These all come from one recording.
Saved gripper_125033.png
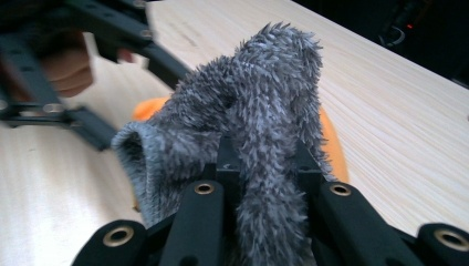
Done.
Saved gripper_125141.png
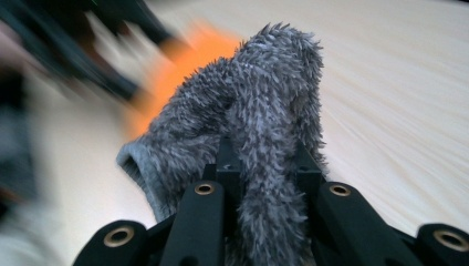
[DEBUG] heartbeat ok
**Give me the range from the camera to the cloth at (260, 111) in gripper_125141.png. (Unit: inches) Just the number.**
3.3

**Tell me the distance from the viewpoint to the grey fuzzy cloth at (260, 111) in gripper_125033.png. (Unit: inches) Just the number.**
3.3

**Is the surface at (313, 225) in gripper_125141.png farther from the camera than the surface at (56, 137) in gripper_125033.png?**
no

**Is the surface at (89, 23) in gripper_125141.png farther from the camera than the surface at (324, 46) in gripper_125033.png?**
no

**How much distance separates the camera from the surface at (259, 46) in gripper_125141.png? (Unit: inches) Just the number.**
3.6

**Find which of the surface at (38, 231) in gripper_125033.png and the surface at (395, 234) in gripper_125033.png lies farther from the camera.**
surface at (38, 231) in gripper_125033.png

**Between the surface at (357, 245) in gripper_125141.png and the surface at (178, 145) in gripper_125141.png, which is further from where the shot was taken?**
surface at (178, 145) in gripper_125141.png

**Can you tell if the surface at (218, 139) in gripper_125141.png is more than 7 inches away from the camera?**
no

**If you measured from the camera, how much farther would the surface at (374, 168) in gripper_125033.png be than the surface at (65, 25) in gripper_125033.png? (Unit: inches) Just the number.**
4.1

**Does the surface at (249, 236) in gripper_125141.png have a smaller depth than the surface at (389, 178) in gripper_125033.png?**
yes

